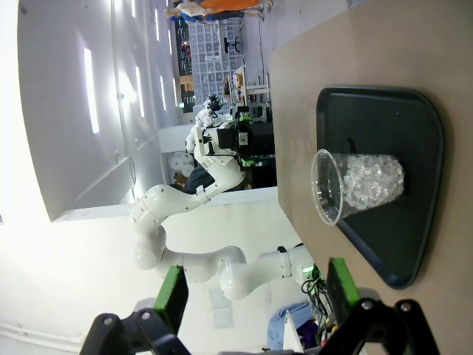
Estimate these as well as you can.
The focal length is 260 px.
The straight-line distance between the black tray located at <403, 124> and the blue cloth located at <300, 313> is 235.8cm.
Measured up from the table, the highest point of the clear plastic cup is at 10.7cm.
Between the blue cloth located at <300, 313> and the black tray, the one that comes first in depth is the black tray.
